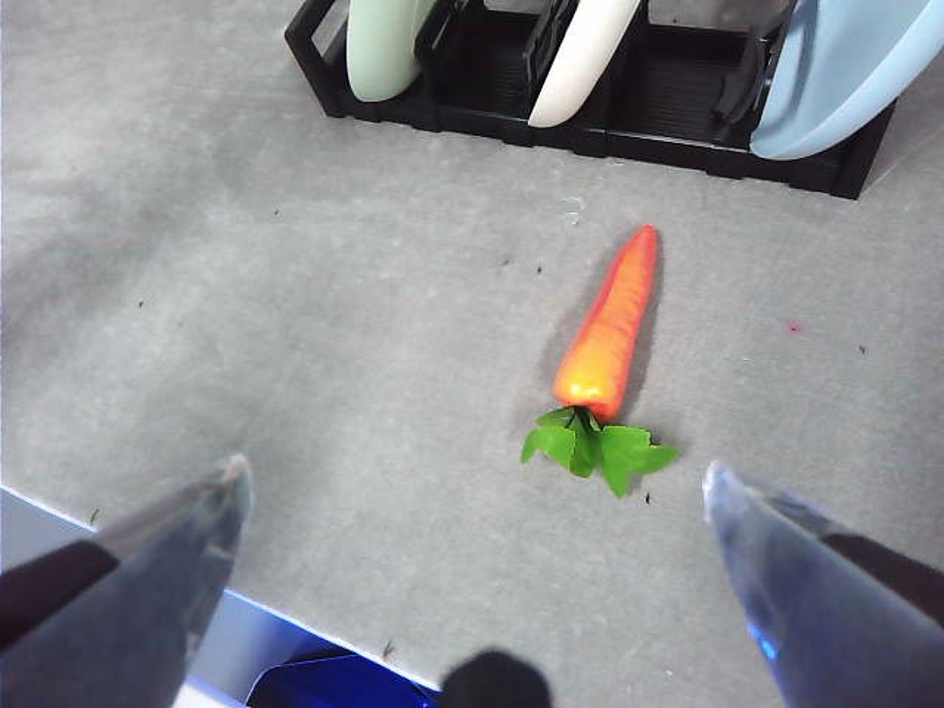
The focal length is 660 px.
(1) Quick one: lateral offset from the jaws to the black plate rack near (676, 99), in metres? Leave out the unit. Use signs: + is right.
Solution: 0.136
(2) How far off is the orange carrot near (595, 368) from the hand's fingertips, in metres? Leave out the unit.
Solution: 0.240
(3) Along the tool's pointing axis, how far past the tip is the black plate rack near (676, 99), in metres? Leave out the unit.
Solution: 0.387
(4) Which direction, up or down in its own view, must the hand go to point right at the black plate rack near (676, 99)?
Solution: up
